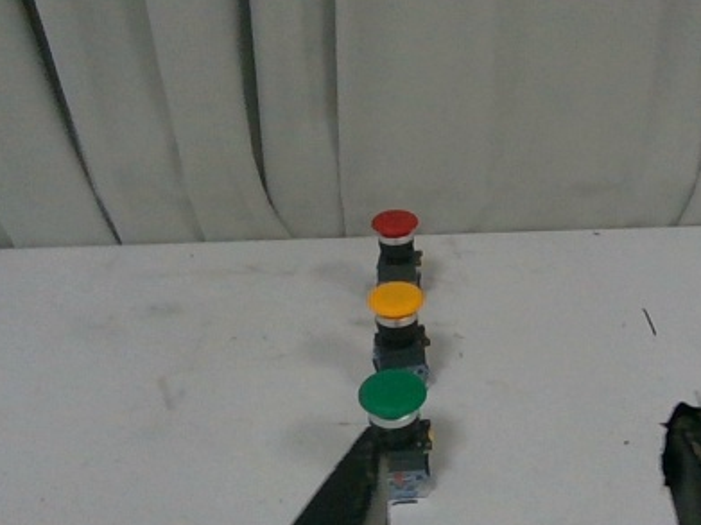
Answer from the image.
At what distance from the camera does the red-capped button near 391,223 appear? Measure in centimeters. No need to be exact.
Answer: Maybe 58 cm.
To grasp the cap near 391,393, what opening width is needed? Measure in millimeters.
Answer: I'd say 36 mm.
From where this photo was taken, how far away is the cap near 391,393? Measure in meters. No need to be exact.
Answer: 0.40 m or so.
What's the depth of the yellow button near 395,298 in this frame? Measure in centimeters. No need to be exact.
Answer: Somewhere near 47 cm.
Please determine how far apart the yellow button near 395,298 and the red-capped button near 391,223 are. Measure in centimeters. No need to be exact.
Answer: approx 12 cm
